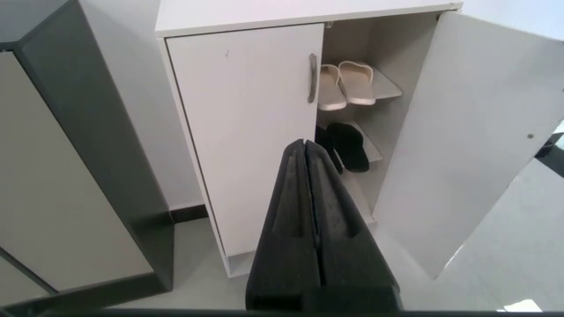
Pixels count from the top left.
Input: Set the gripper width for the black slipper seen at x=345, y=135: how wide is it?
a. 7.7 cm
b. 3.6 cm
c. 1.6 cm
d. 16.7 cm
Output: a
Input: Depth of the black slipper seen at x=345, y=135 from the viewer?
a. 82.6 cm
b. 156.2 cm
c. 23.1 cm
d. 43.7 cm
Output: a
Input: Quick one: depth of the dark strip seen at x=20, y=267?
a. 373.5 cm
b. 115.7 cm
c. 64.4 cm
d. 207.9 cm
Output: c
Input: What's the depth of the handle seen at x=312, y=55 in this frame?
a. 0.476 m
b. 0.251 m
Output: a
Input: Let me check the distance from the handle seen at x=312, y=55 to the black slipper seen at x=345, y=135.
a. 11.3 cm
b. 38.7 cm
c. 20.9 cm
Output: b
